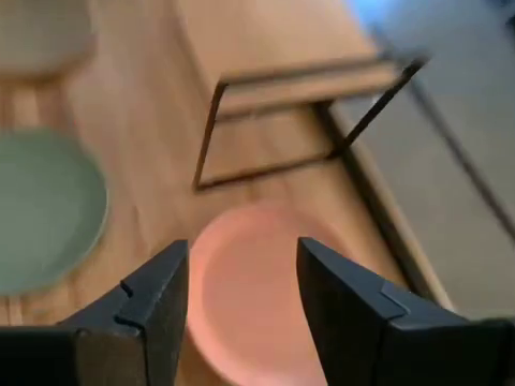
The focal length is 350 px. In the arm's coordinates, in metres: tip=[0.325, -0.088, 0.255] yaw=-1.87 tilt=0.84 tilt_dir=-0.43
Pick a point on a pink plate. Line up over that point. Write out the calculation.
Pink plate: pixel (249, 330)
Spot straight below the gripper: (182, 331)
Error right in the picture ≈ 0.068 m
Error up in the picture ≈ 0.002 m
Picture right, in the arm's axes = (cos(yaw), sin(yaw)) = (cos(-1.87), sin(-1.87)) = (-0.295, -0.956)
Picture up, in the arm's axes = (-sin(yaw), cos(yaw)) = (0.956, -0.295)
Move = error right × picture right + error up × picture up = 0.068 × (-0.295, -0.956) + 0.002 × (0.956, -0.295) = (-0.018, -0.066) m
New position = tip + move = (0.325, -0.088) + (-0.018, -0.066) = (0.307, -0.154) m
Length of the move = √((-0.018)² + (-0.066)²) = 0.068 m
Lined up before the move (within 0.02 m)? 0.068 ≥ 0.02, so no
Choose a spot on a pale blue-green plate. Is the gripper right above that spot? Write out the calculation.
Pale blue-green plate: pixel (10, 208)
Spot straight below the gripper: (182, 331)
Error right in the picture ≈ -0.189 m
Error up in the picture ≈ 0.118 m
Picture right, in the arm's axes = (cos(yaw), sin(yaw)) = (cos(-1.87), sin(-1.87)) = (-0.295, -0.956)
Picture up, in the arm's axes = (-sin(yaw), cos(yaw)) = (0.956, -0.295)
Move = error right × picture right + error up × picture up = -0.189 × (-0.295, -0.956) + 0.118 × (0.956, -0.295) = (0.169, 0.146) m
New position = tip + move = (0.325, -0.088) + (0.169, 0.146) = (0.494, 0.058) m
Length of the move = √(0.169² + 0.146²) = 0.223 m
Lined up (within 0.02 m)? 0.223 ≥ 0.02, so no
